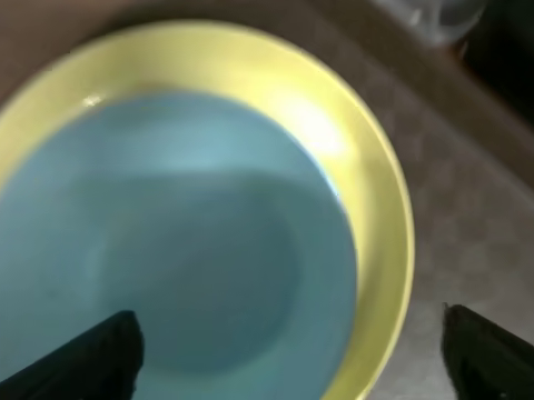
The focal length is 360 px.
Do you need to move left to be aligned with the yellow plate seen at x=378, y=156? Yes or no? -> no
How much does the wrist need to advance for the fingertips to be even with the yellow plate seen at x=378, y=156? -> 7.4cm
Is the gripper pointing at the light blue bowl seen at x=161, y=233 tightly enough, meaning within 3.8cm? Yes or no? -> no
How far back from the lens is the light blue bowl seen at x=161, y=233? -> 16.5cm
The yellow plate seen at x=378, y=156 - up or down from the gripper's centerline in the wrist image? -> up
